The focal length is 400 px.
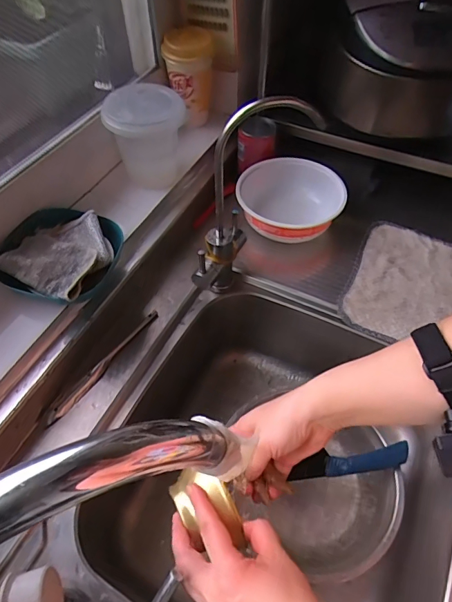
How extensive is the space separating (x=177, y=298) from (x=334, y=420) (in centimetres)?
31.2

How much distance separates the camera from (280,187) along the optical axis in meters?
0.716

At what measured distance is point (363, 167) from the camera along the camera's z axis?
73.5cm

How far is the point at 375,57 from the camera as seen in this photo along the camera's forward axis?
1.869ft

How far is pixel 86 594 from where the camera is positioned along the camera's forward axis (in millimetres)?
394

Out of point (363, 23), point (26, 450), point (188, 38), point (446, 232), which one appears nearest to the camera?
point (26, 450)

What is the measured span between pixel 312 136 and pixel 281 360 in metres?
0.409

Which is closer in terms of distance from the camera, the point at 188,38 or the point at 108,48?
the point at 188,38

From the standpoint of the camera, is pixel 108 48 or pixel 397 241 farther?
pixel 108 48

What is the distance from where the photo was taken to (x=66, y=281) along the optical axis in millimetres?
492

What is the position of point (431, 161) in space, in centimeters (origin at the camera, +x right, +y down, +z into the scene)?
(33.7, -23.0, 66.1)

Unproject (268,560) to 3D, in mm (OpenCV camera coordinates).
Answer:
(34, 209, 324)

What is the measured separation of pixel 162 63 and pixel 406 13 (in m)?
0.369

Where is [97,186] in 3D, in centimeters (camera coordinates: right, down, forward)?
(-20.5, -18.4, 64.3)

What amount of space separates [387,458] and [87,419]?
403mm

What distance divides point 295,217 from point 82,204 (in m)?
0.358

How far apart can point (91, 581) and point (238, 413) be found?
290mm

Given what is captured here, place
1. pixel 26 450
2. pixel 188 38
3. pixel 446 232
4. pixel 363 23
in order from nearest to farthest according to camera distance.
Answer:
1. pixel 26 450
2. pixel 363 23
3. pixel 188 38
4. pixel 446 232

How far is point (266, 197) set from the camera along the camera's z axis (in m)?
0.709

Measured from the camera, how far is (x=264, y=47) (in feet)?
2.165

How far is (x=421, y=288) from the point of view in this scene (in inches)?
24.11

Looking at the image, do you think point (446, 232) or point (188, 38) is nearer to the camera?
point (188, 38)

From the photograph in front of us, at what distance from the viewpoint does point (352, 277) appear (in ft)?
2.042
